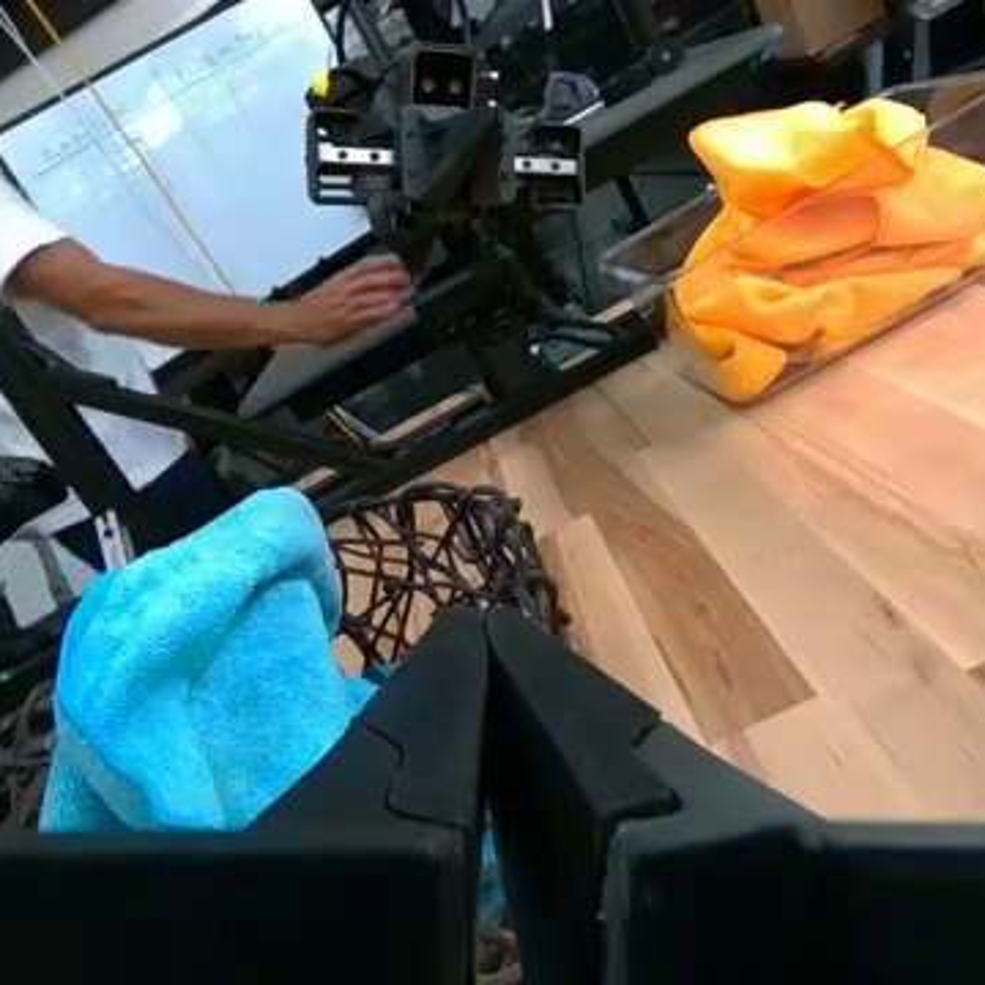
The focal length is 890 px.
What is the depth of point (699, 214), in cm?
60.1
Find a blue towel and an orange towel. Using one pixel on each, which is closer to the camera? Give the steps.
Blue towel: at (209, 701), depth ≈ 29.1 cm
Orange towel: at (855, 228), depth ≈ 52.4 cm
Compare the depths: 29.1 < 52.4
Closer: blue towel
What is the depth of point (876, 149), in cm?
50.6
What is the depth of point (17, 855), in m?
0.035
